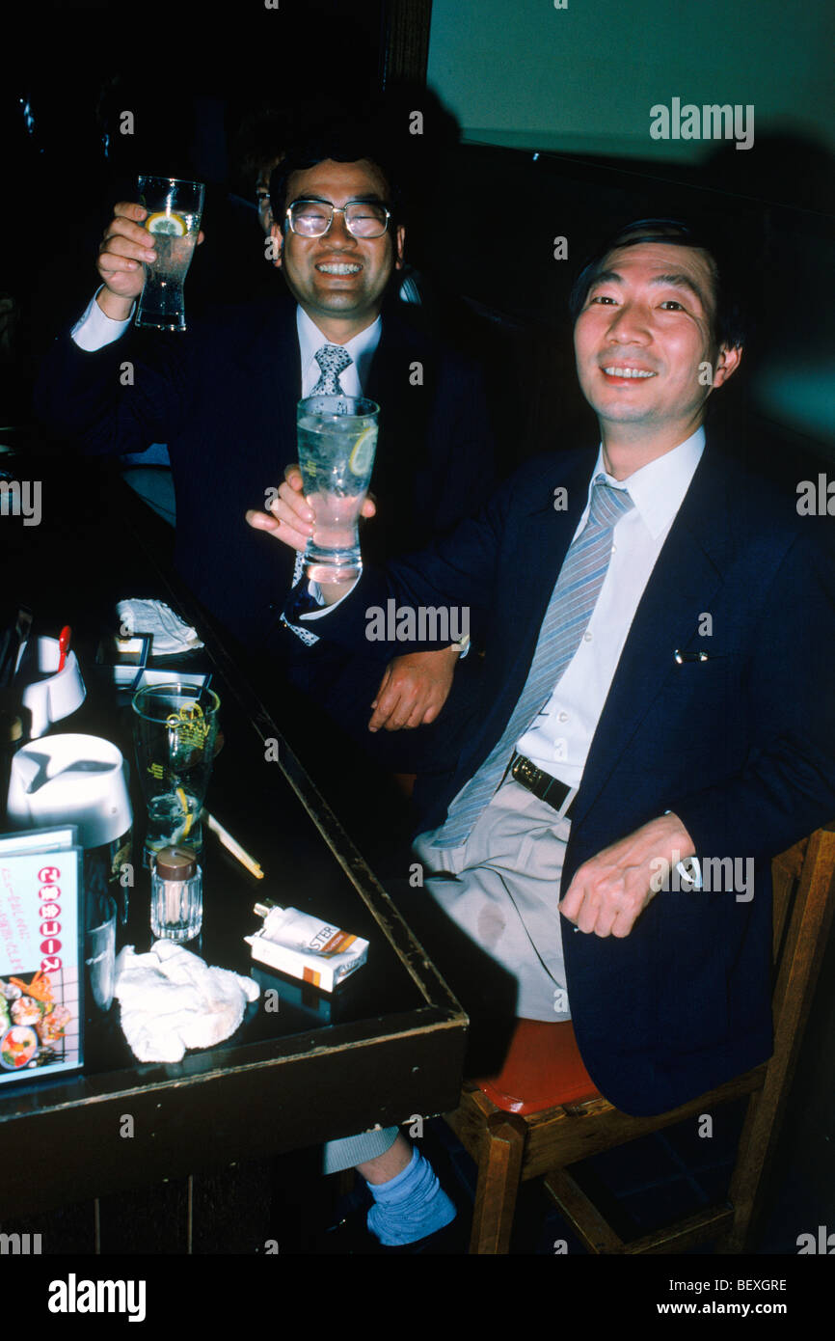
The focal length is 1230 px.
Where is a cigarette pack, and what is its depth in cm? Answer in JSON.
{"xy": [306, 947], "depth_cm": 96.4}
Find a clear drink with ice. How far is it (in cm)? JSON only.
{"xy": [336, 478], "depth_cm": 122.5}
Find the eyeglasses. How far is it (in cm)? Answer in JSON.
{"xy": [325, 213], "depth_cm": 163.2}
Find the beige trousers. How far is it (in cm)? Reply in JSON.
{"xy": [509, 893], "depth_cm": 133.2}
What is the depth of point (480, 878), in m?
1.35
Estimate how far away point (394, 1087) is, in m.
0.92
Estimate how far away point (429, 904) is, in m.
1.35
